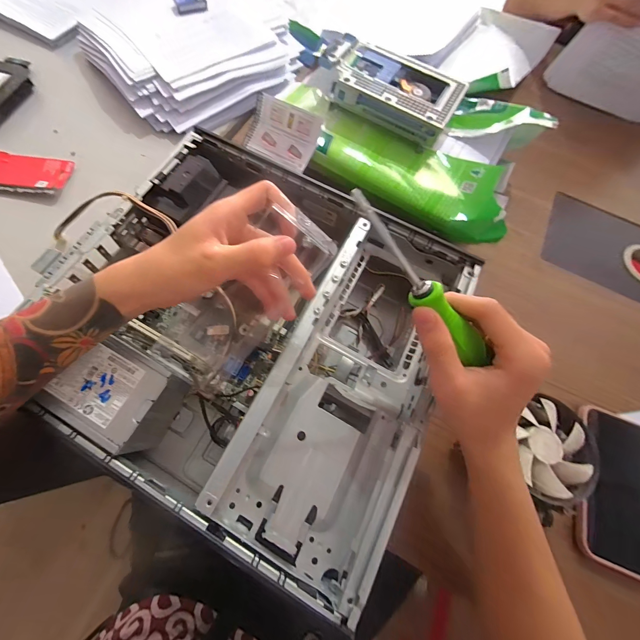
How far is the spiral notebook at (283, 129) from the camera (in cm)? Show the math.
Edge pixels: (251, 122), (316, 149)
Physical size ≈ 9.9 cm
Size in the image = √((316 - 251)² + (149 - 122)²) = 70 px
Focal length ≈ 310 px
Depth = focal length · physical size / size in the image = 310 · 9.9 / 70 = 43.8 cm
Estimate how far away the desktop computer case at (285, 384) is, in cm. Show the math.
Edge pixels: (35, 263), (393, 530)
Physical size ≈ 48.4 cm
Size in the image = √((393 - 35)² + (530 - 263)²) = 447 px
Depth = focal length · physical size / size in the image = 310 · 48.4 / 447 = 33.6 cm
